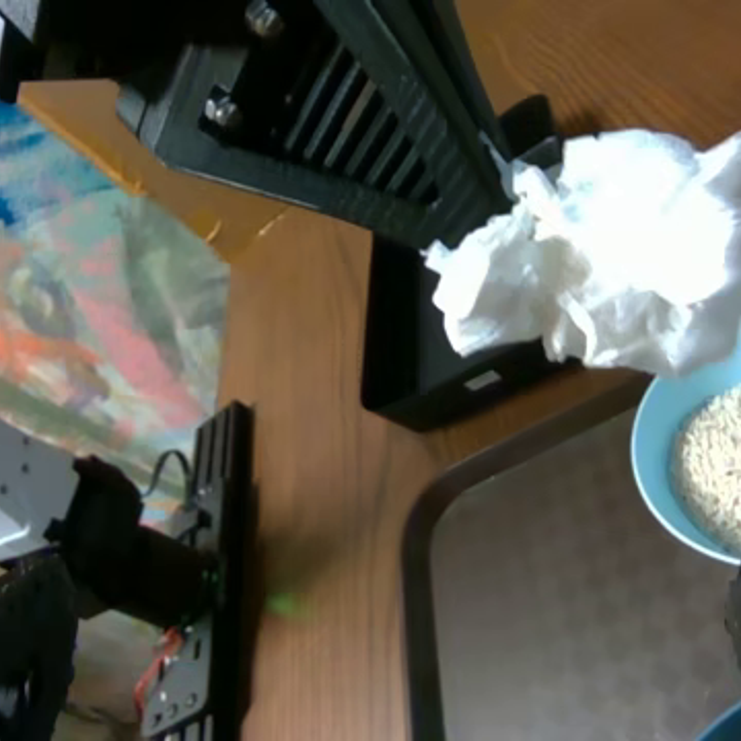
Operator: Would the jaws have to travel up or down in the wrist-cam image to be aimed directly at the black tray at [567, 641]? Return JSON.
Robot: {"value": "down"}
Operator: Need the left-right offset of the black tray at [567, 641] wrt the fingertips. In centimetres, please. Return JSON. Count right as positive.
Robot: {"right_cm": 8.6}
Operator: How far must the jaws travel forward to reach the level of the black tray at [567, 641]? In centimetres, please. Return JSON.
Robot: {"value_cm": 16.9}
